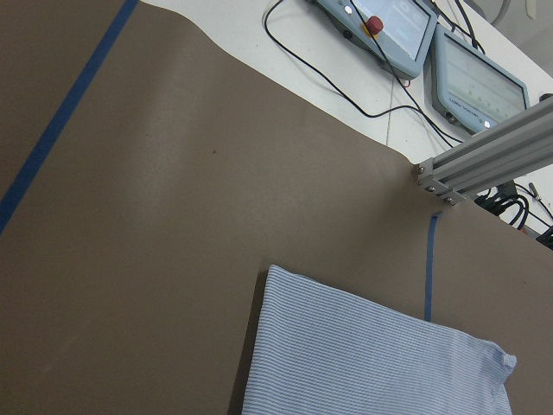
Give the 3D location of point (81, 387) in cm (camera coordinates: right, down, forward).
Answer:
(-12.6, 11.4, 25.8)

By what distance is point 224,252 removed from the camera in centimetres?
33.9

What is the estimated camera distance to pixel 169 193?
0.332m

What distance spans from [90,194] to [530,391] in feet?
1.751

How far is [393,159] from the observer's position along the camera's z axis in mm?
490

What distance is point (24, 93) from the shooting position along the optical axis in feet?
0.980

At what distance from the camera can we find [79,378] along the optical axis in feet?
0.848

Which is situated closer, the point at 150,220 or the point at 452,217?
the point at 150,220

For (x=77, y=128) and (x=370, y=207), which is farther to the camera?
(x=370, y=207)

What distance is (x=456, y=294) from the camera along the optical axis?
0.470 m

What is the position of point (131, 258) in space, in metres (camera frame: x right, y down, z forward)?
(-0.108, 0.037, 0.300)

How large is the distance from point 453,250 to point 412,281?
0.299 ft

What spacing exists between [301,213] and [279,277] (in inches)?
2.80

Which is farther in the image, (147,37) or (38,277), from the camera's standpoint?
(147,37)

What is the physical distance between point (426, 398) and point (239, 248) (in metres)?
0.237

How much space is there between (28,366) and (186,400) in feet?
0.345

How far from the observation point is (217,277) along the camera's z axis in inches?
12.95

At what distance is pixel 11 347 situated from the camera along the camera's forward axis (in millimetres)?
246

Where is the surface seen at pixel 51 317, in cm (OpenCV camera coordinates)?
(-14.7, 7.0, 26.2)

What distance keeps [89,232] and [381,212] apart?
300mm

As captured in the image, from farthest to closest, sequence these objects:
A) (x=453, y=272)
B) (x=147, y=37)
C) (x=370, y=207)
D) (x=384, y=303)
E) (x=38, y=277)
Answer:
(x=453, y=272) > (x=370, y=207) > (x=384, y=303) > (x=147, y=37) > (x=38, y=277)

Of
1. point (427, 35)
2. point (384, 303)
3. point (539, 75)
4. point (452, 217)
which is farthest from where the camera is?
point (539, 75)

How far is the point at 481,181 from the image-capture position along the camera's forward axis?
46.4cm
